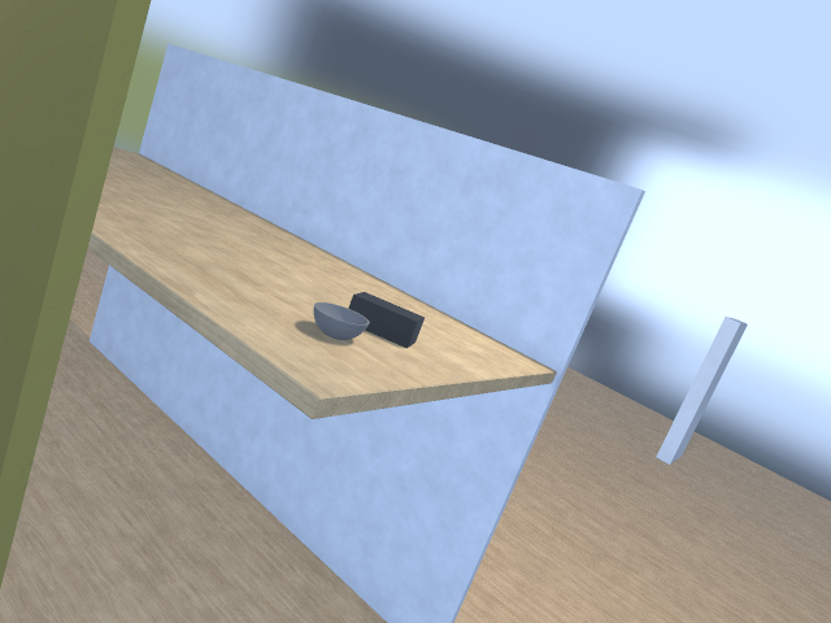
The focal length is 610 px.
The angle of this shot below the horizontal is 12 degrees.
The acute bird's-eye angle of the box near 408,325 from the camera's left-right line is 15 degrees.
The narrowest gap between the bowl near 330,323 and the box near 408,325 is 5.3 centimetres.
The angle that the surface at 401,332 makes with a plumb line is 0 degrees.
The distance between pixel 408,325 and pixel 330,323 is 16.8 centimetres.
